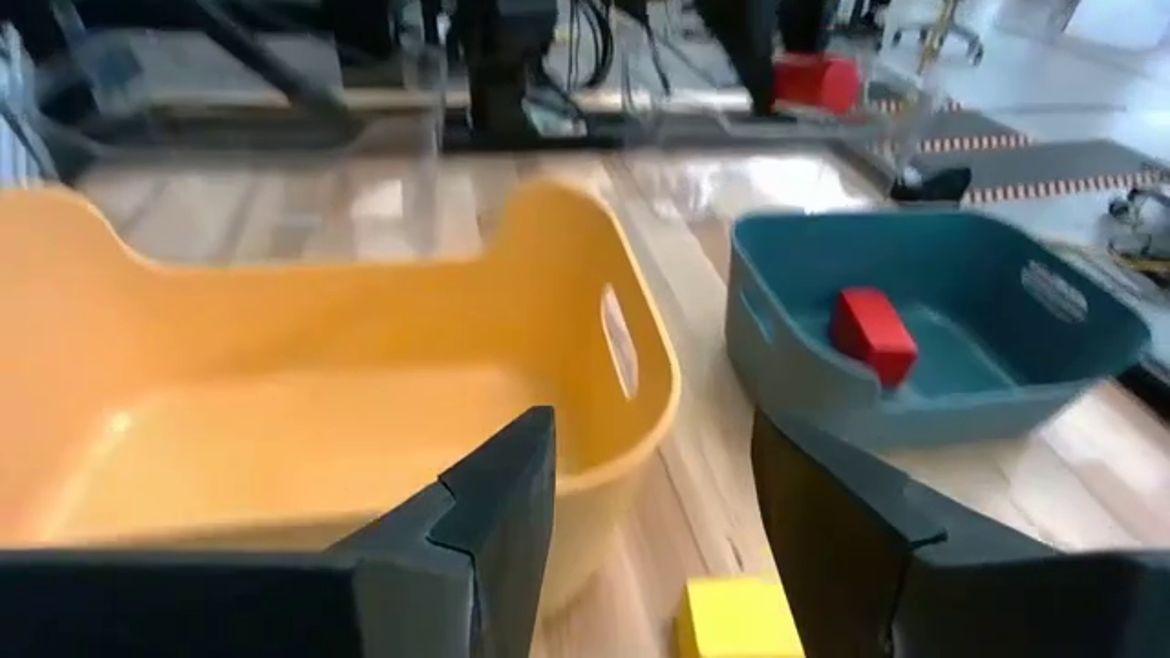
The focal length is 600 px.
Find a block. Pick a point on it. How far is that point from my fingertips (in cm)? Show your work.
Where the fingertips would meet: pixel (652, 435), depth ≈ 10.9 cm
Block: pixel (871, 335), depth ≈ 36.2 cm
Ahead = object depth − fingertip depth = 36.2 − 10.9 = 25.3 cm
Right of the fingertips ≈ 15.7 cm
Down from the fingertips ≈ -1.8 cm
Straight-line distance = √(ahead² + right² + down²) = √(25.3² + 15.7² + (-1.8)²) = 29.8 cm
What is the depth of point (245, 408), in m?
0.31
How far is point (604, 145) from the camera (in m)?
0.61
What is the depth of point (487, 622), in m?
0.07
